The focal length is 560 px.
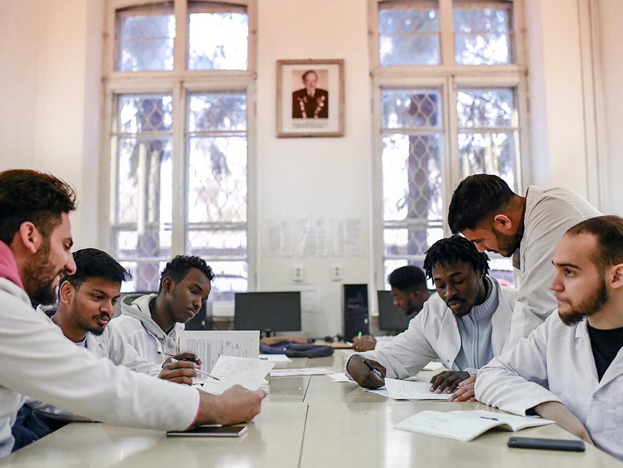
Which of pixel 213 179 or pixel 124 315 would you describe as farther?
pixel 213 179

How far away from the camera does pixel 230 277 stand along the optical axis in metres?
4.80

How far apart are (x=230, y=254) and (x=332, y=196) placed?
3.40 ft

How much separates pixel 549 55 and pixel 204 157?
9.80 feet

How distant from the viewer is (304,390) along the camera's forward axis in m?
2.08

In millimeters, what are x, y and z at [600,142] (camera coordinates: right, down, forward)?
(2305, -725, 4489)

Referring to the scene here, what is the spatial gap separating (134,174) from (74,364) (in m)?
4.04

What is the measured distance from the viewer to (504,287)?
264 cm

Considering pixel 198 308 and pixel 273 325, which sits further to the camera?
pixel 273 325

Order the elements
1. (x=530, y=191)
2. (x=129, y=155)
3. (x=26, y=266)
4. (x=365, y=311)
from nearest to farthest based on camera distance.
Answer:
(x=26, y=266) < (x=530, y=191) < (x=365, y=311) < (x=129, y=155)

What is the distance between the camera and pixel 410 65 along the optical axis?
4914 millimetres

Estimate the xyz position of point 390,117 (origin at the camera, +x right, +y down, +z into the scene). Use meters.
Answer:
(0.69, -1.01, 4.93)

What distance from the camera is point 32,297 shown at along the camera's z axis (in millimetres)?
1365

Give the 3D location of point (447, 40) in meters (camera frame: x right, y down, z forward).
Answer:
(1.19, -1.69, 4.94)

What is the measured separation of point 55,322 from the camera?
197 centimetres

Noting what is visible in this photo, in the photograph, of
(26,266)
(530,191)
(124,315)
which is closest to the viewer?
(26,266)

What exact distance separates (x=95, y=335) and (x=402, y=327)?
105 inches

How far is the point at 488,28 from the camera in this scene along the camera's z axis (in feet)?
16.4

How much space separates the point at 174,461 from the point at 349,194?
3544 millimetres

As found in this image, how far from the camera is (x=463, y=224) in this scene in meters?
2.18

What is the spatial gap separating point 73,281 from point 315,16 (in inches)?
133

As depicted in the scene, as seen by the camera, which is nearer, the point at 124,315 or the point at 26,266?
the point at 26,266

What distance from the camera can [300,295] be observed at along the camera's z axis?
13.9 ft
